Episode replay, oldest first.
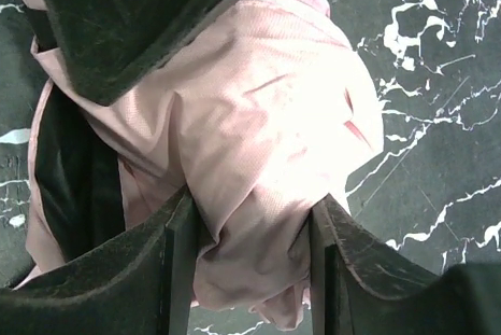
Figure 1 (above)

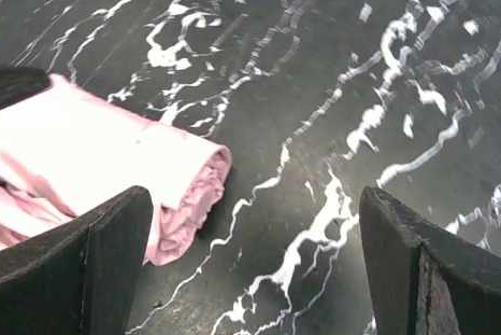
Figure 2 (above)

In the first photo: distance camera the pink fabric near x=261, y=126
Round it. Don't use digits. Five inches.
